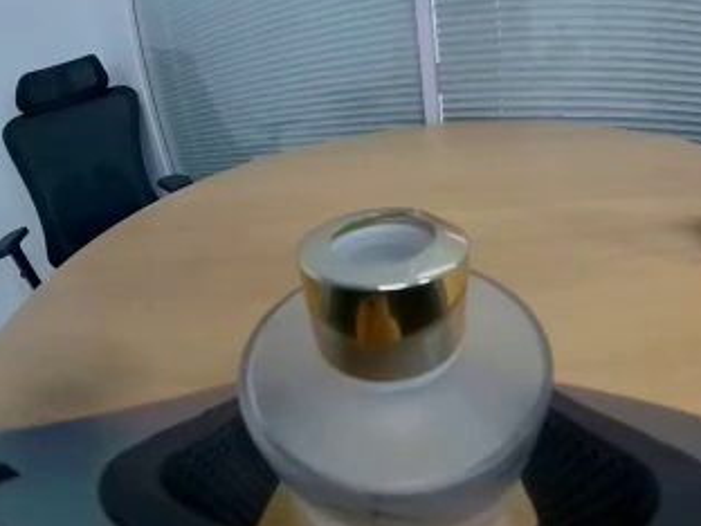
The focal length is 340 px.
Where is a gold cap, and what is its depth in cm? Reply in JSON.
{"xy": [385, 277], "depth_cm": 5.4}
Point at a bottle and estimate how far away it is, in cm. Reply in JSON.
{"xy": [396, 385], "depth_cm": 6.3}
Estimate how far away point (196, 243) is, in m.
0.324
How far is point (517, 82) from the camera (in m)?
0.729
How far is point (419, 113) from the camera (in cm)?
83.9
